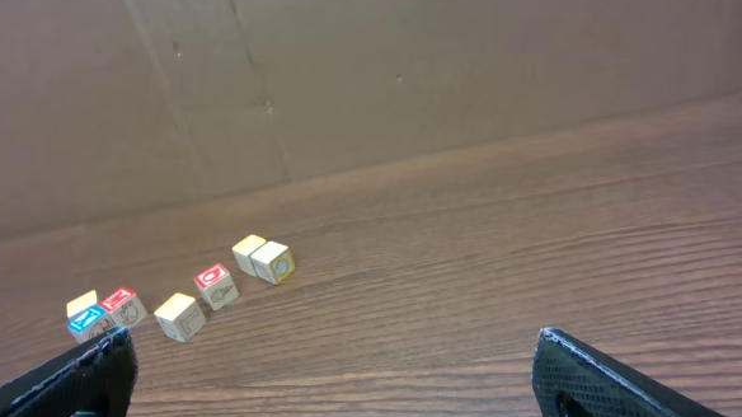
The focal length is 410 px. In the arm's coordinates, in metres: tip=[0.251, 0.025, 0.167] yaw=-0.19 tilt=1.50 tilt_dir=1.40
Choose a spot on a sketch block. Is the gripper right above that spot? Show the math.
Sketch block: pixel (181, 319)
Going straight down, the gripper lands: below the picture
Gap right in the picture ≈ -0.188 m
Gap up in the picture ≈ 0.214 m
Picture right, in the arm's axes = (cos(yaw), sin(yaw)) = (cos(-0.19), sin(-0.19)) = (0.982, -0.189)
Picture up, in the arm's axes = (-sin(yaw), cos(yaw)) = (0.189, 0.982)
Move = gap right * picture right + gap up * picture up = -0.188 * (0.982, -0.189) + 0.214 * (0.189, 0.982) = (-0.144, 0.246) m
Target = tip + move = (0.251, 0.025) + (-0.144, 0.246) = (0.107, 0.271) m
Length of the move = sqrt((-0.144)^2 + 0.246^2) = 0.285 m
Lined up (within 0.02 m)? 0.285 >= 0.02, so no
